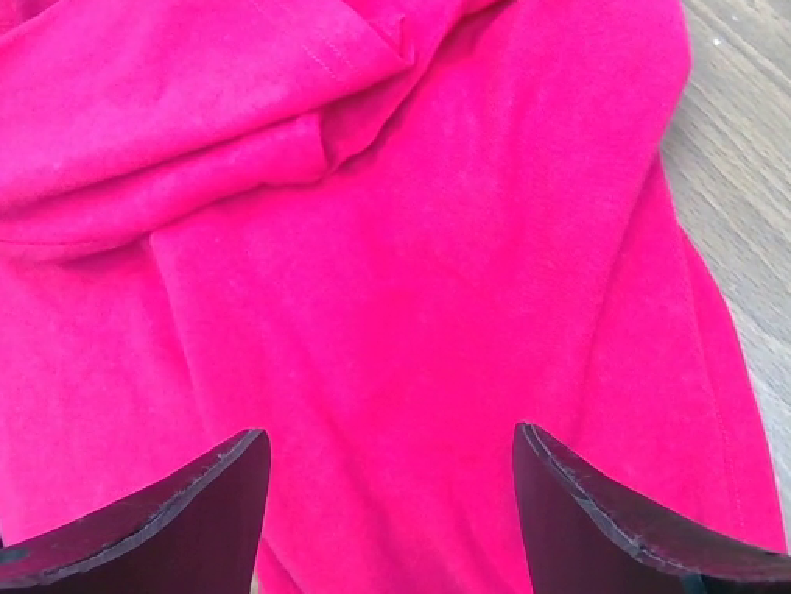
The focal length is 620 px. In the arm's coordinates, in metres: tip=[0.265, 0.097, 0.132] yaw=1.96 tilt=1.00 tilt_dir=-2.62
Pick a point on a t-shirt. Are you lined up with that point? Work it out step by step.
T-shirt: pixel (424, 264)
Going straight down, the gripper lands at: (451, 435)
Error right in the picture: about -0.009 m
Error up in the picture: about 0.071 m
Picture right, in the arm's axes = (cos(yaw), sin(yaw)) = (cos(1.96), sin(1.96)) = (-0.379, 0.925)
Picture up, in the arm's axes = (-sin(yaw), cos(yaw)) = (-0.925, -0.379)
Move = error right * picture right + error up * picture up = -0.009 * (-0.379, 0.925) + 0.071 * (-0.925, -0.379) = (-0.062, -0.035) m
Goal = tip + move = (0.265, 0.097) + (-0.062, -0.035) = (0.203, 0.062) m
Length of the move = sqrt((-0.062)^2 + (-0.035)^2) = 0.071 m
Lined up (within 0.02 m)? 0.071 >= 0.02, so no
